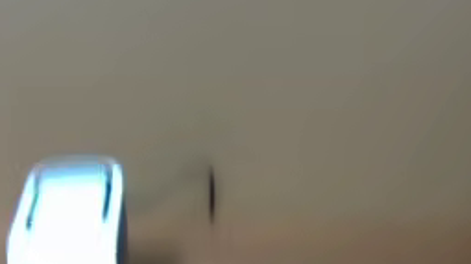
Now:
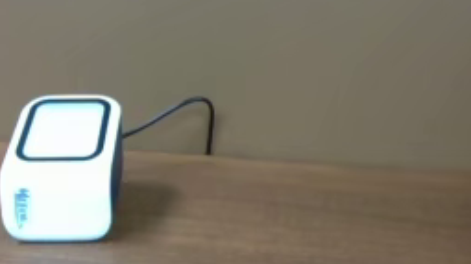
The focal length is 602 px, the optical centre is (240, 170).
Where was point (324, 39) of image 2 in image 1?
[314, 103]
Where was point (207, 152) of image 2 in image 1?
[210, 219]
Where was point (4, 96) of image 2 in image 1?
[8, 168]
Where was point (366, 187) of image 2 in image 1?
[367, 243]
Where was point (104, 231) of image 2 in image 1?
out of view
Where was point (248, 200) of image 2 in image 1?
out of view
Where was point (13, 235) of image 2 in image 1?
out of view
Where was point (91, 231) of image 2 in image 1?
out of view
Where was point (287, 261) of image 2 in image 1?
out of view
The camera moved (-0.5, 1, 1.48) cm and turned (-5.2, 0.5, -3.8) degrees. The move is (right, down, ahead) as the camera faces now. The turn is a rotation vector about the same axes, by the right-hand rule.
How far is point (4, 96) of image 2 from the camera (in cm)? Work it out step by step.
Same point in image 1: (8, 168)
Lens distortion: small
With the camera's turn undone = (8, 168) rotated by (5.2, -0.5, 3.8) degrees = (3, 97)
Shift in x = 3 - 4 = -1 px, too small to triangulate
Depth ≈ 66.6 cm
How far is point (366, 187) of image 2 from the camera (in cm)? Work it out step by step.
Same point in image 1: (367, 243)
Lens distortion: small
With the camera's turn undone = (367, 243) rotated by (5.2, -0.5, 3.8) degrees = (357, 196)
Shift in x = 357 - 366 = -9 px, too small to triangulate
Depth ≈ 58.0 cm
